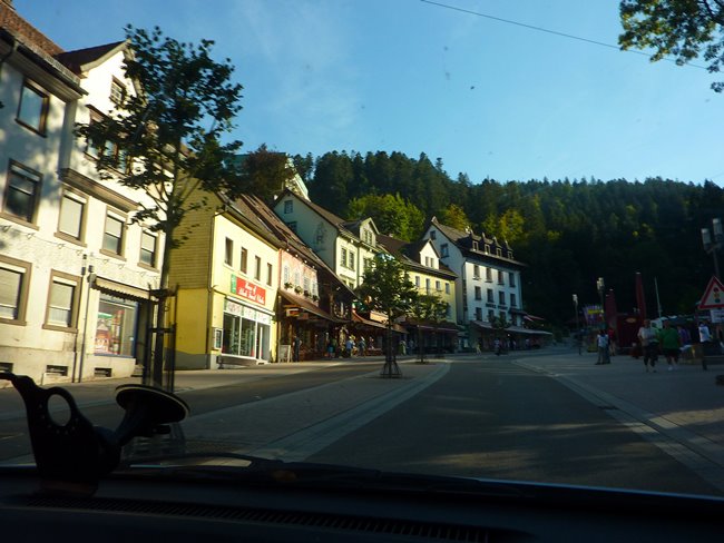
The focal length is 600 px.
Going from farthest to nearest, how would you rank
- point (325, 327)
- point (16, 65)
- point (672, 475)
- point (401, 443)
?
point (325, 327)
point (16, 65)
point (401, 443)
point (672, 475)

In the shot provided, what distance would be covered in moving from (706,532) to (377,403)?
400 inches

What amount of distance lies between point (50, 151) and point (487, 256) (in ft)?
195

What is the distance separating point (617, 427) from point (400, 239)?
59973 mm

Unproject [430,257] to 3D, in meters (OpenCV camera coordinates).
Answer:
(7.38, -1.50, 64.62)

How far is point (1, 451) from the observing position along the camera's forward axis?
7008 mm

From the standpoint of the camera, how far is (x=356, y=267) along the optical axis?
161 ft

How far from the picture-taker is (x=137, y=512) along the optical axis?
2117 mm

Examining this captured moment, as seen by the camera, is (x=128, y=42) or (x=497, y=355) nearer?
(x=128, y=42)

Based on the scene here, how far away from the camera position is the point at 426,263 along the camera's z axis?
6319 cm

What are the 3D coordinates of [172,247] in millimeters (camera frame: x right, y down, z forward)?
(-3001, -378, 9477)

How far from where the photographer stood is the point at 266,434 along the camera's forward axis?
8.22 metres

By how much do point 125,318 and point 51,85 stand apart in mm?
8460

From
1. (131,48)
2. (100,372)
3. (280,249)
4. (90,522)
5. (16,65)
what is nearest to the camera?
(90,522)

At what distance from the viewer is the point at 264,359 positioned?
1284 inches

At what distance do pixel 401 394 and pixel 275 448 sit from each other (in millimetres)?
6702

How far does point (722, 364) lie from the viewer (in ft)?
70.0

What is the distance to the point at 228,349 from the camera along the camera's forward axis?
92.8ft

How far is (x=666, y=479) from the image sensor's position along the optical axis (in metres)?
5.36

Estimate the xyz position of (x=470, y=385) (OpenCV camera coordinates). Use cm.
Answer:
(273, 287, 1507)

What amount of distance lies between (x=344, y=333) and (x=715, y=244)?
31045 millimetres

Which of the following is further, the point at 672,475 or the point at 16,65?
the point at 16,65
